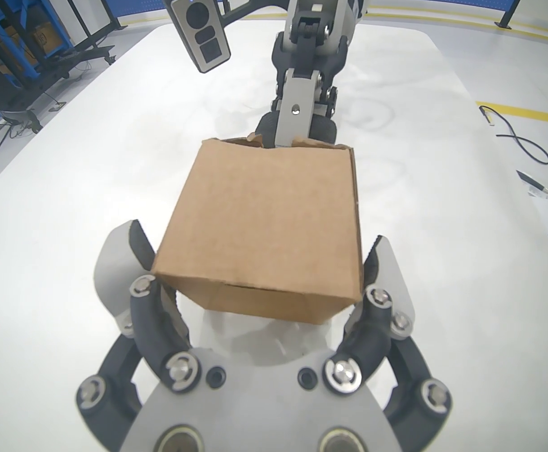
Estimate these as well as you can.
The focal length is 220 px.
the spot at pixel [494, 153] or the spot at pixel [139, 203] farther away - the spot at pixel [494, 153]
distance the spot at pixel [238, 330] to the spot at pixel [104, 268] - 9.1 cm
deeper object, the spot at pixel [217, 131] vs the spot at pixel [307, 66] - the spot at pixel [217, 131]
the spot at pixel [104, 268] depth value - 8.2 cm
closest to lens, the spot at pixel [305, 207] or the spot at pixel [238, 330] - the spot at pixel [305, 207]
real distance the spot at pixel [305, 207] to the spot at pixel [217, 131] - 20.5 cm
